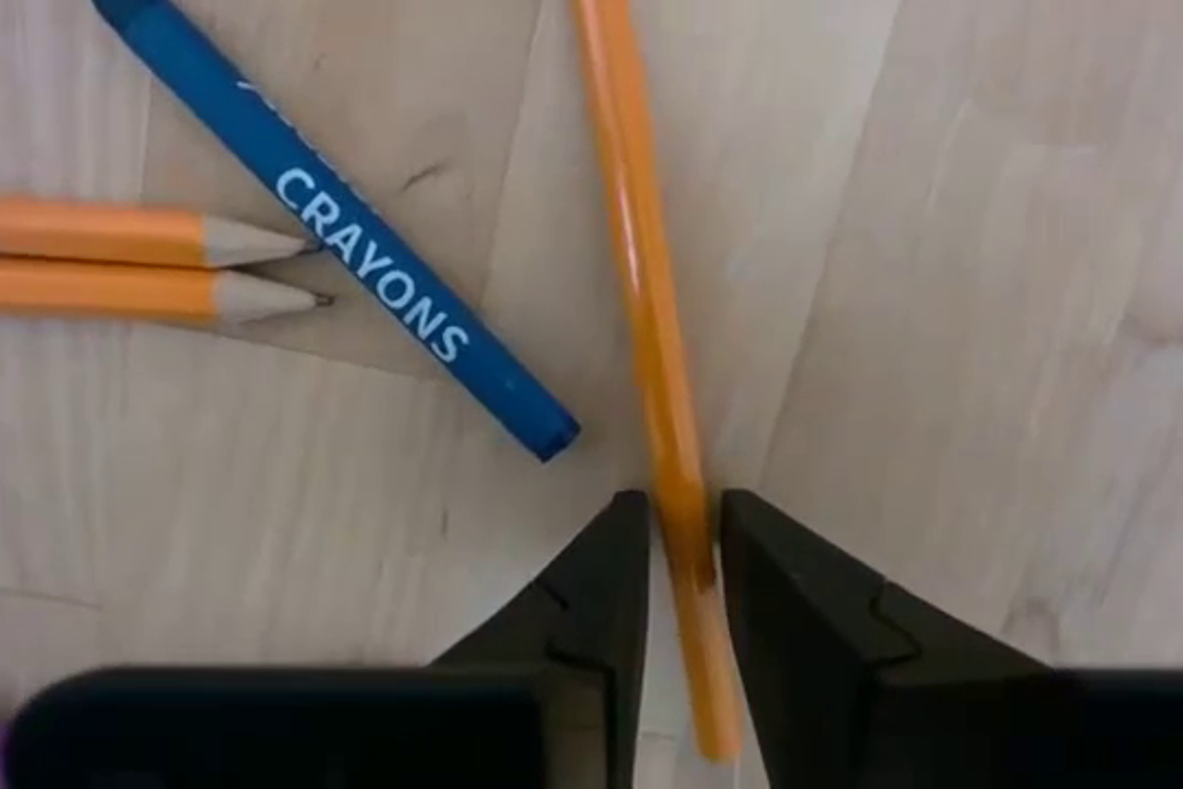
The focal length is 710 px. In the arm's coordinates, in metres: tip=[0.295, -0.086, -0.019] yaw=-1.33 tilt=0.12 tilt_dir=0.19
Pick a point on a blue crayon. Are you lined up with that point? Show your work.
Blue crayon: at (345, 231)
Where the gripper would land: (680, 517)
Offset right in the image ≈ -0.044 m
Offset up in the image ≈ 0.044 m
Image right, in the arm's axes = (cos(yaw), sin(yaw)) = (cos(-1.33), sin(-1.33)) = (0.238, -0.971)
Image up, in the arm's axes = (-sin(yaw), cos(yaw)) = (0.971, 0.238)
Move = offset right × image right + offset up × image up = -0.044 × (0.238, -0.971) + 0.044 × (0.971, 0.238) = (0.032, 0.053) m
New position = tip + move = (0.295, -0.086) + (0.032, 0.053) = (0.327, -0.033) m
Distance to move = √(0.032² + 0.053²) = 0.062 m
Lined up (within 0.02 m)? 0.062 ≥ 0.02, so no
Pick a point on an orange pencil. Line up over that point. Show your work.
Orange pencil: at (647, 329)
Where the gripper would land: (680, 517)
Offset right in the image ≈ -0.006 m
Offset up in the image ≈ 0.030 m
Image right, in the arm's axes = (cos(yaw), sin(yaw)) = (cos(-1.33), sin(-1.33)) = (0.238, -0.971)
Image up, in the arm's axes = (-sin(yaw), cos(yaw)) = (0.971, 0.238)
Move = offset right × image right + offset up × image up = -0.006 × (0.238, -0.971) + 0.030 × (0.971, 0.238) = (0.028, 0.013) m
New position = tip + move = (0.295, -0.086) + (0.028, 0.013) = (0.323, -0.073) m
Distance to move = √(0.028² + 0.013²) = 0.031 m
Already lined up (within 0.02 m)? 0.031 ≥ 0.02, so no
